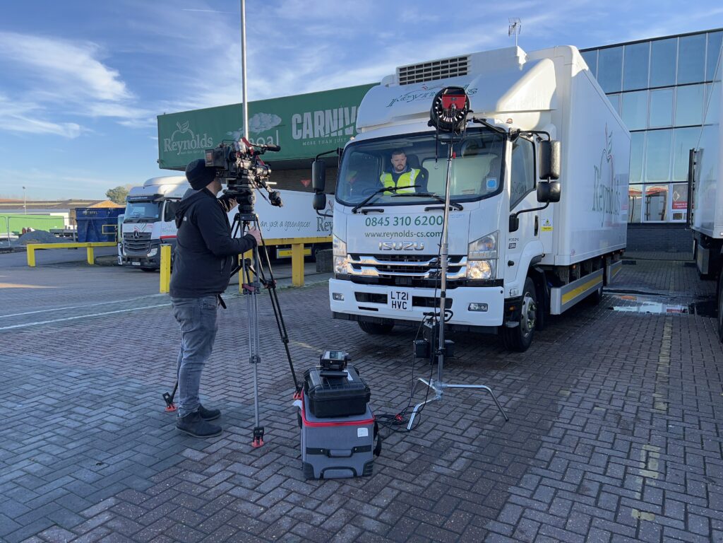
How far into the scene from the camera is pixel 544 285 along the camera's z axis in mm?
6938

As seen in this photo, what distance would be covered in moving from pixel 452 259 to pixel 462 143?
1.33 m

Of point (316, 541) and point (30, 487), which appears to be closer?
point (316, 541)

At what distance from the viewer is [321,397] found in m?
3.34

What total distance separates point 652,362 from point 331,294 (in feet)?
13.0

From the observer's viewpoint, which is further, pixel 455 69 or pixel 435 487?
pixel 455 69

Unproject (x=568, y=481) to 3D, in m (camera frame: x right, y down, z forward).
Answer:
(1.34, 1.35, 3.31)

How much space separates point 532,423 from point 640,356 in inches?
118

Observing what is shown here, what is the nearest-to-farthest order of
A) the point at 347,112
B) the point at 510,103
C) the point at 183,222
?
the point at 183,222 → the point at 510,103 → the point at 347,112

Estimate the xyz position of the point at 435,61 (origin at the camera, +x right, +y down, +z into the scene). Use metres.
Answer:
(0.97, -2.75, 6.76)

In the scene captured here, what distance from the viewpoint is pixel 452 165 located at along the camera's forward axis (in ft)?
18.6

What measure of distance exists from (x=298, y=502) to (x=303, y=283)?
37.4ft

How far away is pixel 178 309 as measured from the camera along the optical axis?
3879 millimetres

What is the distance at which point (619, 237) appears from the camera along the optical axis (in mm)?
11188

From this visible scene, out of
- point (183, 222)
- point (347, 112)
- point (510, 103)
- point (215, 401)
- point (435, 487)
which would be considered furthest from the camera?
point (347, 112)

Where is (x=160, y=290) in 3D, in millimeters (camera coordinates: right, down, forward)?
(-4991, 482, 12773)

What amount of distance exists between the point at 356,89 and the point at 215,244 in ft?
62.8

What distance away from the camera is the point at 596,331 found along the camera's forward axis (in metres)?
8.00

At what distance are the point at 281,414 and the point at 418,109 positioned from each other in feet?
12.6

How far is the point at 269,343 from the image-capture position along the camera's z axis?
7.24m

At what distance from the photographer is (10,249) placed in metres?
30.6

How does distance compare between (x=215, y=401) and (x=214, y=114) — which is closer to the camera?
(x=215, y=401)

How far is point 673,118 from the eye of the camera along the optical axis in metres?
23.3
